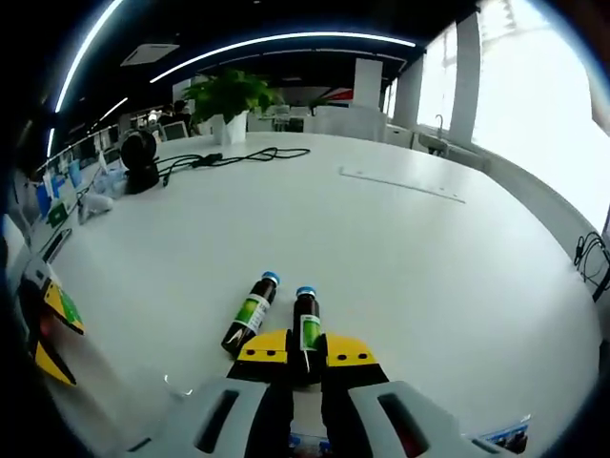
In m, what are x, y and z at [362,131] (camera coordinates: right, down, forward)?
(0.340, -0.717, 1.240)

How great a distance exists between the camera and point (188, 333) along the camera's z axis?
0.115 m

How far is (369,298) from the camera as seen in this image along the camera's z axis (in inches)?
6.15

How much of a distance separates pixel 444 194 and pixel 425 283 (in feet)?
1.004

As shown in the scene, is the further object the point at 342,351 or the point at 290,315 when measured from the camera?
the point at 290,315

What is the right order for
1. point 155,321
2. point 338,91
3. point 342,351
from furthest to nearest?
point 338,91, point 155,321, point 342,351

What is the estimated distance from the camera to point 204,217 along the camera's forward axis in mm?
245

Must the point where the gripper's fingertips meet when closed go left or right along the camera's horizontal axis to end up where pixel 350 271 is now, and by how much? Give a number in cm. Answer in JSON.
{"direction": "right", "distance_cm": 2.2}

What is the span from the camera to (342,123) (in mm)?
1243

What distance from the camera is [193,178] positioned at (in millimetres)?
369

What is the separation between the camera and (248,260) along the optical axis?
0.604 ft

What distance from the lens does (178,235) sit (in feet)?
0.689

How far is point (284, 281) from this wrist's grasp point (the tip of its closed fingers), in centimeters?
5.6

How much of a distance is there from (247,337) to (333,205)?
214 millimetres

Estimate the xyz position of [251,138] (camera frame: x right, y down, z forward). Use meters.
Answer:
(-0.266, -0.407, 0.760)

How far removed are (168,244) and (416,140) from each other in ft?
8.916

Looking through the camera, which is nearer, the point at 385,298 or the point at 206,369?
the point at 206,369

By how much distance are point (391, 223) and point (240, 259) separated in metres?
0.191

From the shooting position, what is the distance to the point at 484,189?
1.584 feet

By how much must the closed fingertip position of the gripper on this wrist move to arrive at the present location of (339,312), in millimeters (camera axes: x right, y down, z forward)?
(9, 4, 17)

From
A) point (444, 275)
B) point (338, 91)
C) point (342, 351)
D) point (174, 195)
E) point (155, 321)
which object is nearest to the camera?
point (342, 351)

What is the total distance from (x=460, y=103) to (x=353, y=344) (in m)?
2.688

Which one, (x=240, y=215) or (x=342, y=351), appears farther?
(x=240, y=215)

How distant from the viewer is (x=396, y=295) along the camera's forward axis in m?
0.158

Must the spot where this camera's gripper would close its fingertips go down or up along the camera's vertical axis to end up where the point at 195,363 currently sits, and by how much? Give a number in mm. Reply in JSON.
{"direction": "down", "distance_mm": 31}

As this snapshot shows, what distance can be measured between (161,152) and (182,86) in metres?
5.196

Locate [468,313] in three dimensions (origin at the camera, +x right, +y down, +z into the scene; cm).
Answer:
(14.4, 7.3, 13.5)
